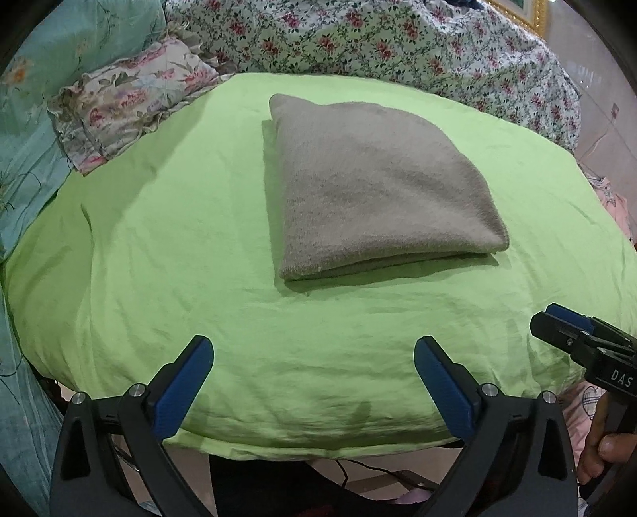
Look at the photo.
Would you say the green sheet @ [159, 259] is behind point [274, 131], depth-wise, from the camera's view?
No
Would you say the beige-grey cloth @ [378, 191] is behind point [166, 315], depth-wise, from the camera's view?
Yes
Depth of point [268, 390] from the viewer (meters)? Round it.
0.15m
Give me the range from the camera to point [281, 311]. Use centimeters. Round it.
18cm
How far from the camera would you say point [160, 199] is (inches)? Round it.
10in
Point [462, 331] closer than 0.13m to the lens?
No
